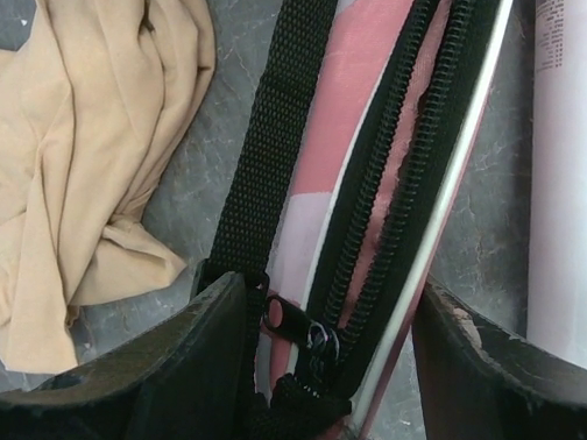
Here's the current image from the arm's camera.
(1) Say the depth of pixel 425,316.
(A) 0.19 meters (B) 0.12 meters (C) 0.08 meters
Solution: B
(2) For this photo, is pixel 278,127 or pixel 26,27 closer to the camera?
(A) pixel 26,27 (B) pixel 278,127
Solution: B
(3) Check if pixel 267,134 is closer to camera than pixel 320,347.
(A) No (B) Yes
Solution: A
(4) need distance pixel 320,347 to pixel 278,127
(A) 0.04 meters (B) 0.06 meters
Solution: B
